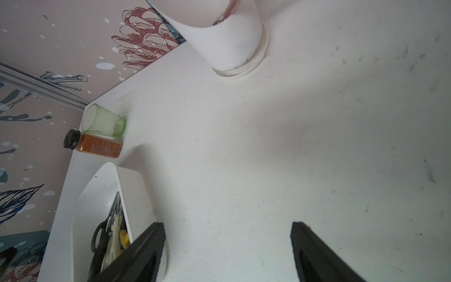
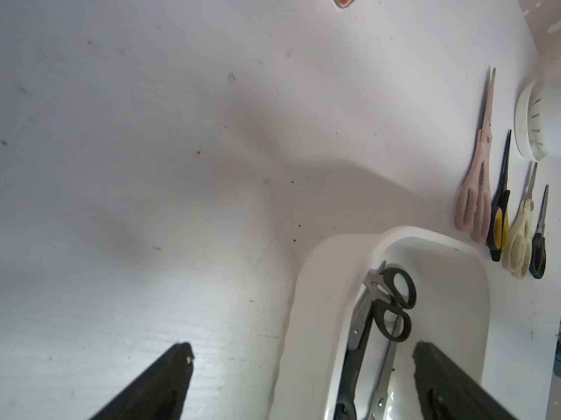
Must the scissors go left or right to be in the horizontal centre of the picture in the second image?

Left.

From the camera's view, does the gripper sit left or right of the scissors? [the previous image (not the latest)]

Right.

